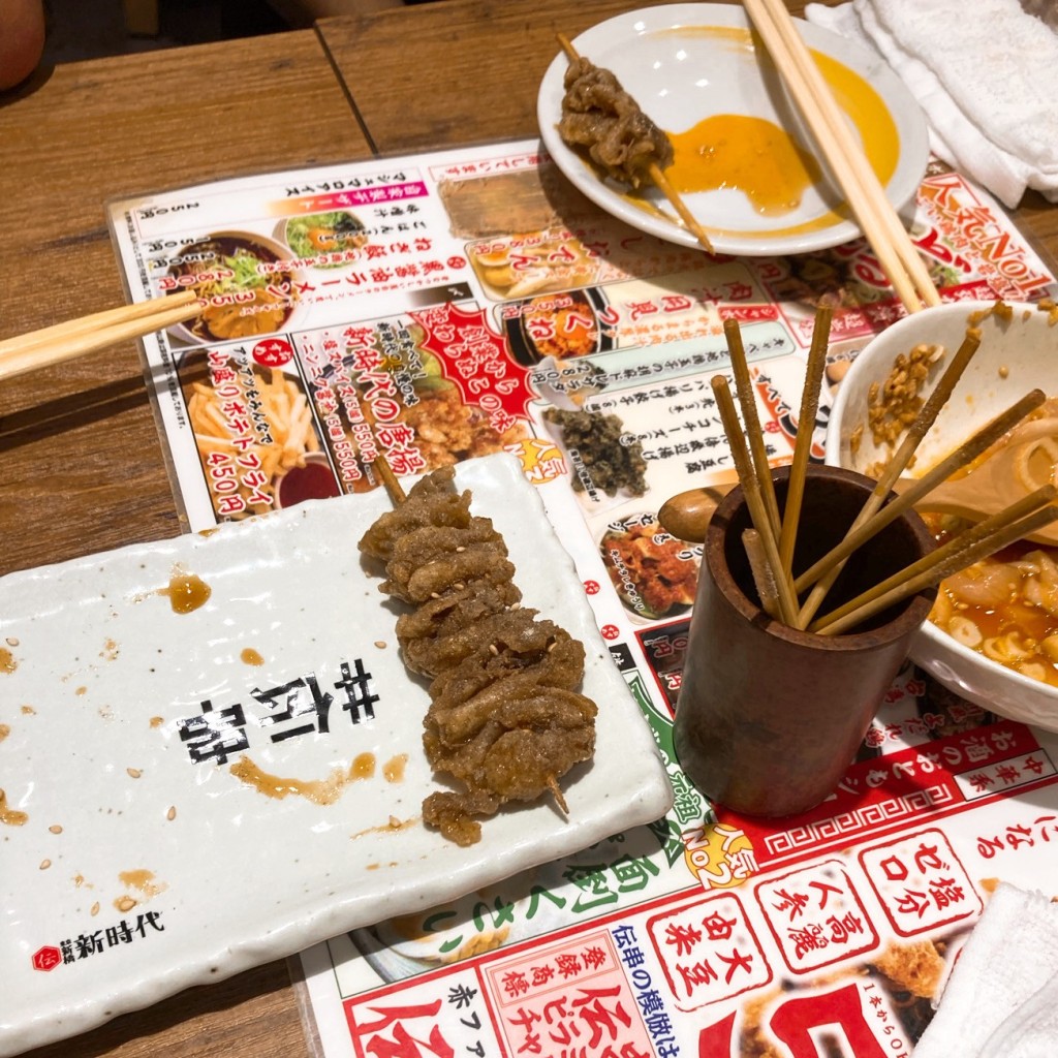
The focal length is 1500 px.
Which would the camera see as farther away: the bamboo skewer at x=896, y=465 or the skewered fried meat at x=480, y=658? The skewered fried meat
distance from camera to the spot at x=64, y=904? 0.41 m
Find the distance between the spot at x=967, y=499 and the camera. 0.46 m
